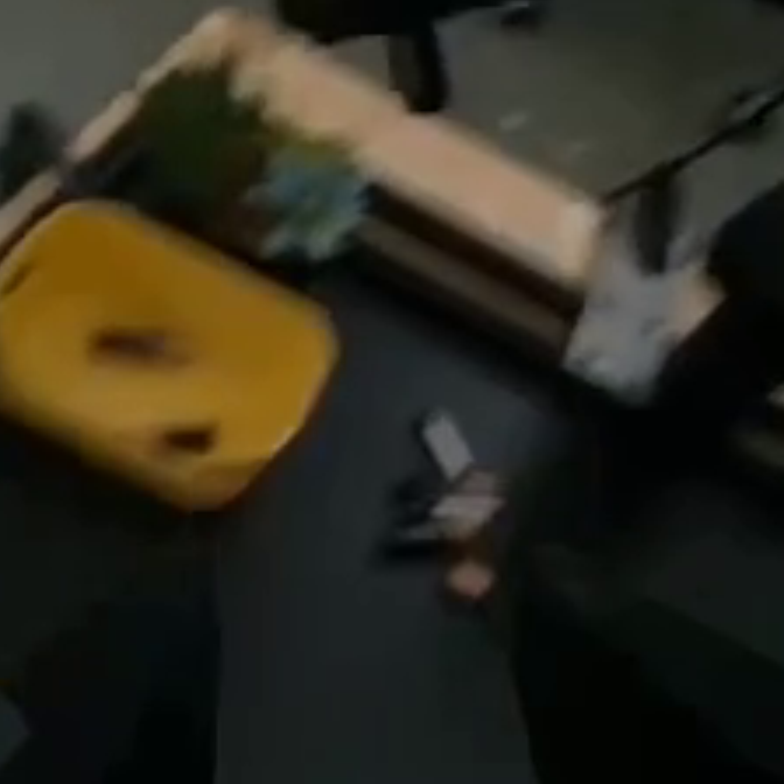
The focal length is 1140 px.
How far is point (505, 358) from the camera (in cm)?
66.8
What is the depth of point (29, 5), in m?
2.108
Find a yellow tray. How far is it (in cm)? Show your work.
Position in the image: (159, 355)
Opposite edges: (88, 456), (202, 247)
Span in the image = √((202 - 88)² + (456 - 247)²) = 238 px
Physical span ≈ 11.7 cm
Distance = focal length · physical span / span in the image = 1140 · 11.7 / 238 = 56.0 cm
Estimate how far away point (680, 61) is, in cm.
258.3
